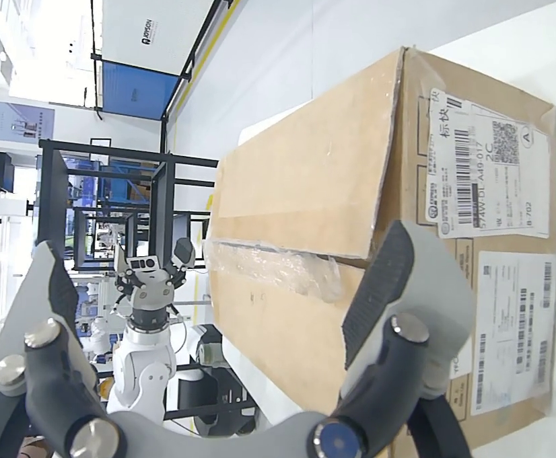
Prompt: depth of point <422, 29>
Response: 1.062 metres.

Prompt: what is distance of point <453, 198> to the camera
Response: 0.203 metres.

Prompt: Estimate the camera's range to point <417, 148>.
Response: 0.188 metres.

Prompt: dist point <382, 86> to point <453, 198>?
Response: 0.077 metres.

